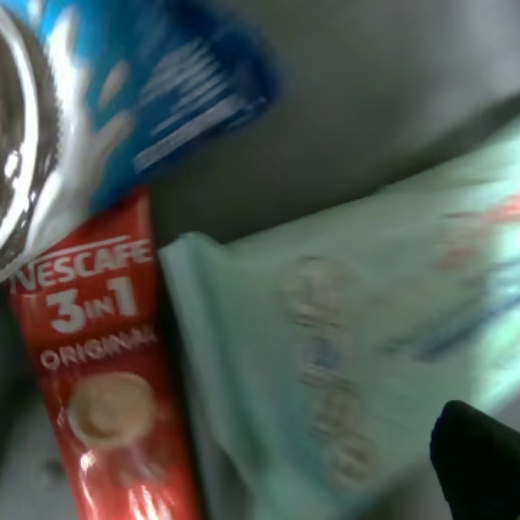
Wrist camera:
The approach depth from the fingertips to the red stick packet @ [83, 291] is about 0.5 inches.
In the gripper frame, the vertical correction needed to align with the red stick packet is 1.0 inches up.
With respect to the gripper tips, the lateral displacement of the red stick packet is 1.0 inches left.
